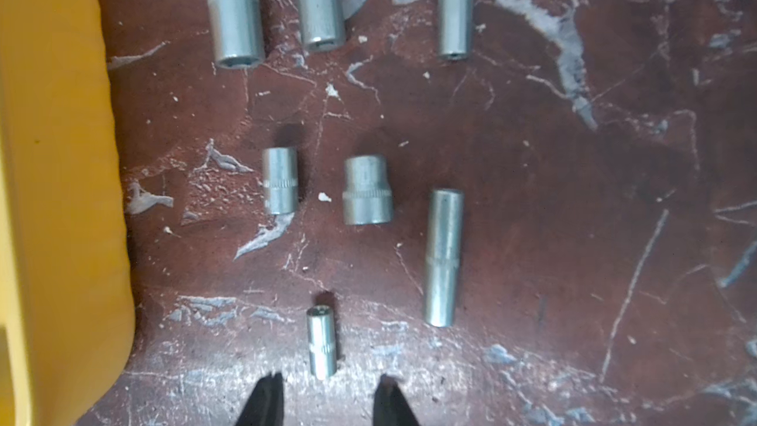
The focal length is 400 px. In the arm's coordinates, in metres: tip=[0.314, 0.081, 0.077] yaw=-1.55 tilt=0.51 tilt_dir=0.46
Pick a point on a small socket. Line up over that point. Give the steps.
Small socket: pixel (322, 343)
Going straight down, the gripper lands at: (364, 304)
Gap right in the image ≈ -0.016 m
Gap up in the image ≈ -0.014 m
Image right, in the arm's axes = (cos(yaw), sin(yaw)) = (cos(-1.55), sin(-1.55)) = (0.021, -1.000)
Image up, in the arm's axes = (-sin(yaw), cos(yaw)) = (1.000, 0.021)
Move = gap right × image right + gap up × image up = -0.016 × (0.021, -1.000) + (-0.014) × (1.000, 0.021) = (-0.014, 0.016) m
Target = tip + move = (0.314, 0.081) + (-0.014, 0.016) = (0.300, 0.097) m
Length of the move = √((-0.014)² + 0.016²) = 0.021 m
Already lined up (within 0.02 m)? 0.021 ≥ 0.02, so no
